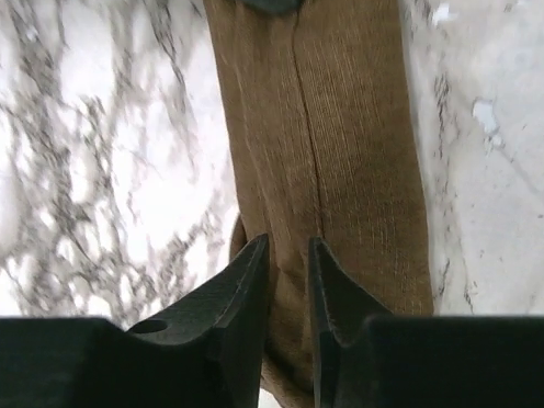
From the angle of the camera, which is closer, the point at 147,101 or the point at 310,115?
the point at 310,115

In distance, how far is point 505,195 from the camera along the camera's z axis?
16.2 cm

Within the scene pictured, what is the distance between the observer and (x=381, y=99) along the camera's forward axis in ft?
0.53

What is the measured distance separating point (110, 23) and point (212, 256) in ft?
0.43

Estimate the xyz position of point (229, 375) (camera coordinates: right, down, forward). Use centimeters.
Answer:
(-0.7, 2.8, 7.3)

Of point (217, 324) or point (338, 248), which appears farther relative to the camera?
point (338, 248)

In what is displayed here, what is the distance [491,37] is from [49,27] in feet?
0.74

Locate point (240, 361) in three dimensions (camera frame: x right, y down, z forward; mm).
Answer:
(-6, 30, 83)

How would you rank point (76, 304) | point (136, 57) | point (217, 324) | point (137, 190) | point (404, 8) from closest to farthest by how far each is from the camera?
point (217, 324)
point (404, 8)
point (136, 57)
point (137, 190)
point (76, 304)

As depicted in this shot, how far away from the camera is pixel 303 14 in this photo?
168 millimetres

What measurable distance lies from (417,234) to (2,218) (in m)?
0.28

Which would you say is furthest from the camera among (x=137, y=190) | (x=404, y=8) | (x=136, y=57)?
(x=137, y=190)

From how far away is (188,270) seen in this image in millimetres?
247

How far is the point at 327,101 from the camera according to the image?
0.17 m

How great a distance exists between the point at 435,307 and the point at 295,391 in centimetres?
7.2

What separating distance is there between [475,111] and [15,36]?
0.26 meters

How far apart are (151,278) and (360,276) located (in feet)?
0.45

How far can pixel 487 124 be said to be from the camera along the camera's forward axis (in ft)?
0.52

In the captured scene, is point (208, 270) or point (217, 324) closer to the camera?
point (217, 324)

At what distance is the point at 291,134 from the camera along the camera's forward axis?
0.563 ft

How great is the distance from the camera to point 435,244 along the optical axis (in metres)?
0.18

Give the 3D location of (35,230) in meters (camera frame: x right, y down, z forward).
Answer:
(-0.156, 0.018, 0.298)

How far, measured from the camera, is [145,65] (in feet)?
0.73
